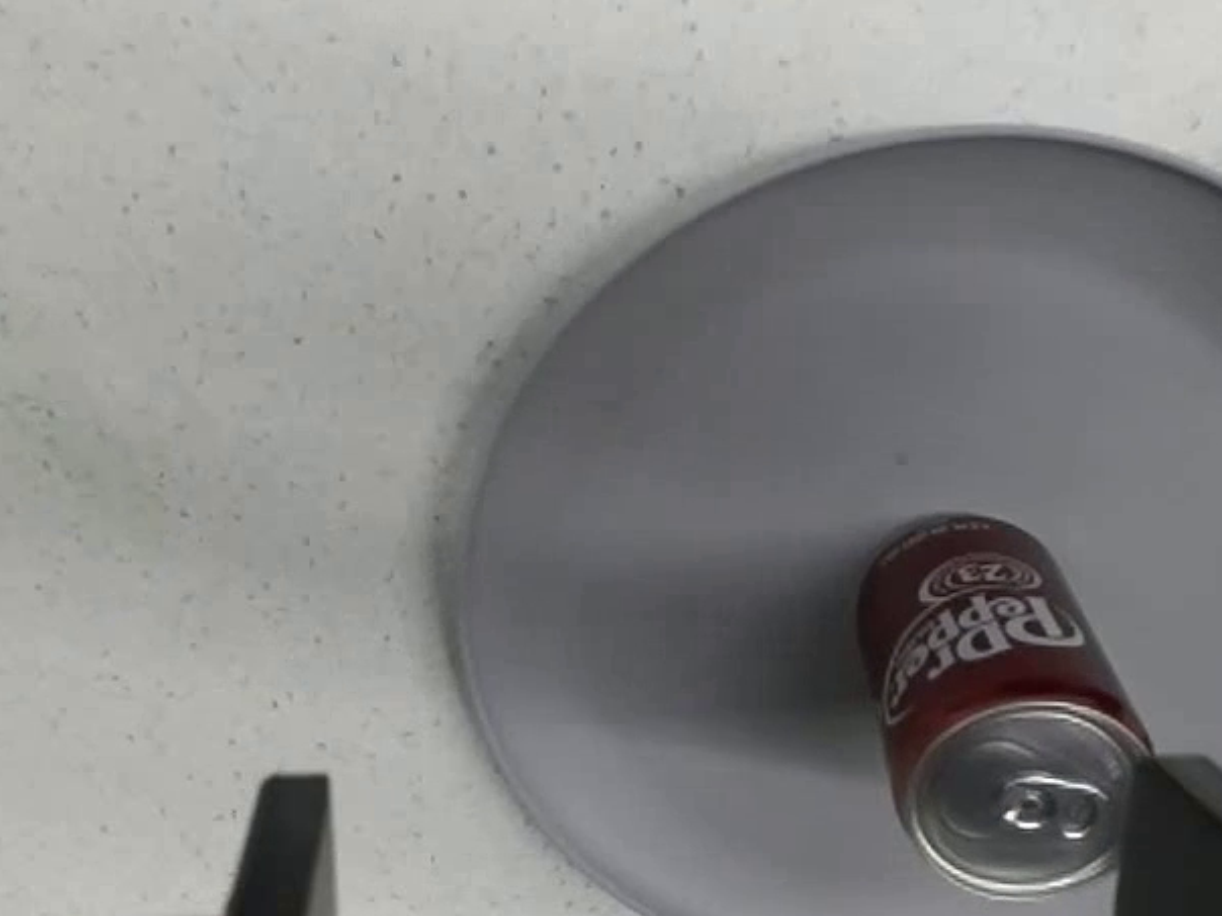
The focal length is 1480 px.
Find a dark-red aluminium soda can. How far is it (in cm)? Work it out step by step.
Position in the image: (1010, 722)
Opposite edges: (885, 731), (1114, 674)
Apparent size = √((1114 − 885)² + (731 − 674)²) = 236 px
Physical size ≈ 5.2 cm
Distance = focal length × physical size ÷ apparent size = 1480 × 5.2 ÷ 236 = 32.6 cm
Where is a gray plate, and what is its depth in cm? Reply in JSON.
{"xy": [1000, 324], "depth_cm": 38.7}
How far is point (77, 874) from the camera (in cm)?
52.4
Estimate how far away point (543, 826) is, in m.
0.468
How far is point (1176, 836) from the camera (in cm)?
15.1
